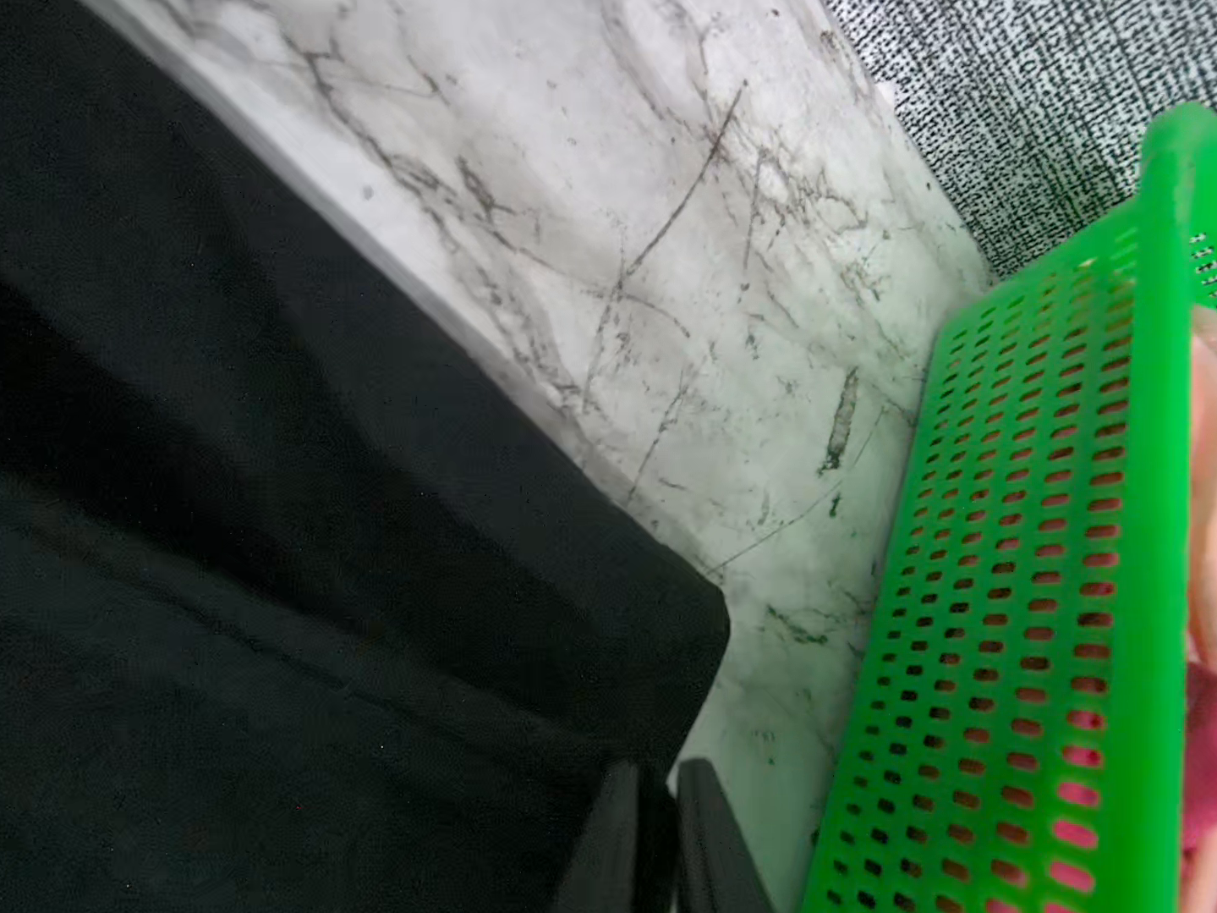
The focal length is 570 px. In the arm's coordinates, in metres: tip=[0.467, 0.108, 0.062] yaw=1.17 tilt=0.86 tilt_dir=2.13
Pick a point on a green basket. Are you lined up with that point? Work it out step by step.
Green basket: pixel (994, 864)
Spot straight below the gripper: (548, 742)
Gap right in the picture ≈ 0.082 m
Gap up in the picture ≈ -0.021 m
Picture right, in the arm's axes = (cos(yaw), sin(yaw)) = (cos(1.17), sin(1.17)) = (0.390, 0.921)
Picture up, in the arm's axes = (-sin(yaw), cos(yaw)) = (-0.921, 0.390)
Move = gap right × picture right + gap up × picture up = 0.082 × (0.390, 0.921) + (-0.021) × (-0.921, 0.390) = (0.051, 0.067) m
Target = tip + move = (0.467, 0.108) + (0.051, 0.067) = (0.518, 0.175) m
Distance to move = √(0.051² + 0.067²) = 0.084 m
Lined up (within 0.02 m)? 0.084 ≥ 0.02, so no
